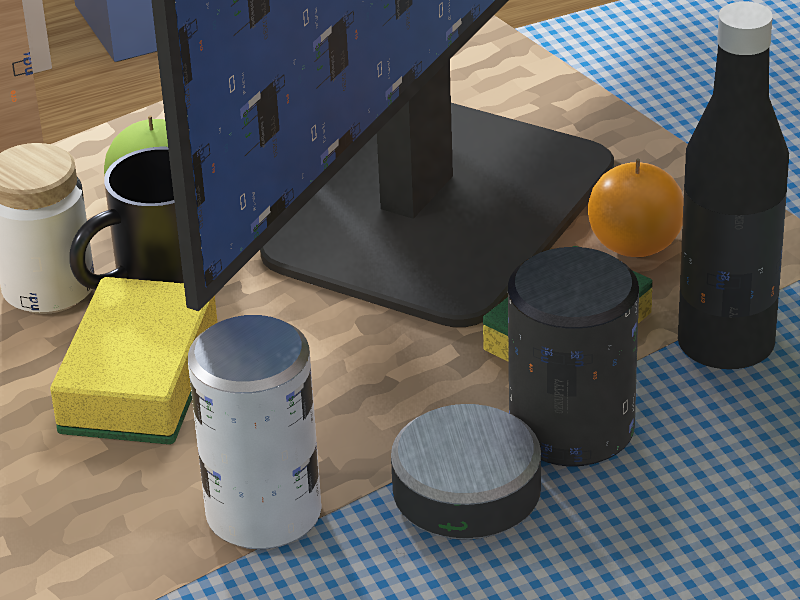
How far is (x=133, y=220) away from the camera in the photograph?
1486mm

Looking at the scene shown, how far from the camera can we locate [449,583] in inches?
51.80

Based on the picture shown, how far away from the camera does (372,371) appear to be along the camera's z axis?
1.47 meters

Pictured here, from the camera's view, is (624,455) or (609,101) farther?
(609,101)

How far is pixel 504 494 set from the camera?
4.345 ft

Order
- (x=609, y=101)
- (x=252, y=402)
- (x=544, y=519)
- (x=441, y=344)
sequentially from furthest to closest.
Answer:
(x=609, y=101) → (x=441, y=344) → (x=544, y=519) → (x=252, y=402)

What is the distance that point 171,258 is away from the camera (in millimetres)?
1502

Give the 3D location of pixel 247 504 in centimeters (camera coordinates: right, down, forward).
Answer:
(-8.4, 11.3, 131.6)

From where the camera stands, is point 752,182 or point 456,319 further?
point 456,319

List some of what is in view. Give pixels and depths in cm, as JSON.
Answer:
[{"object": "can", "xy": [574, 353], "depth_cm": 133.2}, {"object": "bottle", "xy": [734, 204], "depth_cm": 138.0}]

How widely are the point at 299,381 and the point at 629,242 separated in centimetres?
32.0

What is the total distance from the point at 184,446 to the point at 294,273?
0.561ft

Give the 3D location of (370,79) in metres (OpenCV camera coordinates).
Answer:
(-0.018, -0.133, 1.440)

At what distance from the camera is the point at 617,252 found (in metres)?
1.53

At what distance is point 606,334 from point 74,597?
1.077 ft

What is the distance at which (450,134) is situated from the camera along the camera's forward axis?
5.214ft

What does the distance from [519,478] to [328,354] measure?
0.646ft

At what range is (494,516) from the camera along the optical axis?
133.0cm
